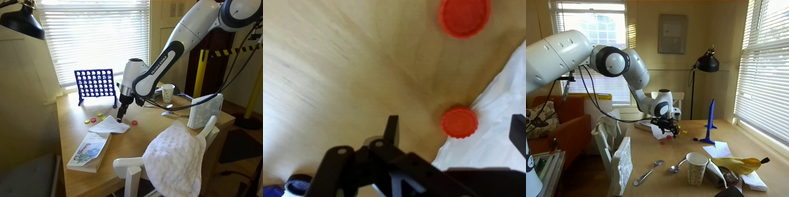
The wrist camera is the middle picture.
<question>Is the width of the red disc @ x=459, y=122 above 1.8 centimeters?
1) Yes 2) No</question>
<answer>1)</answer>
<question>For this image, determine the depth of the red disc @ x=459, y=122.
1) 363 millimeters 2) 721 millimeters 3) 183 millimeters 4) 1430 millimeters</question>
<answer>3)</answer>
